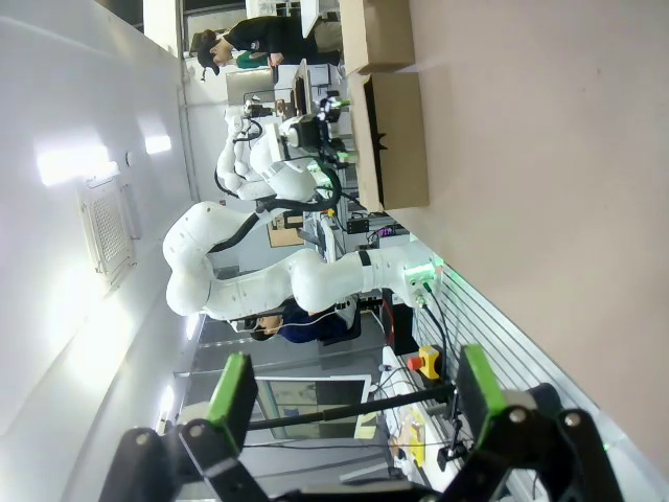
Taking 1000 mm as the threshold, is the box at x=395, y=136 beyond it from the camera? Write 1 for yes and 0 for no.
0

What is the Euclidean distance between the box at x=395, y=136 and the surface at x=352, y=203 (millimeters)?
about 2068 mm

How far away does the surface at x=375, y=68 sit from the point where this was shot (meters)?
about 0.625 m

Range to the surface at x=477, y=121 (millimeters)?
about 444 mm

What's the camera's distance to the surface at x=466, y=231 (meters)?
about 0.526 m

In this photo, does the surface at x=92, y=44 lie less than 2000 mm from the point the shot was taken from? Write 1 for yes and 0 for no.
0

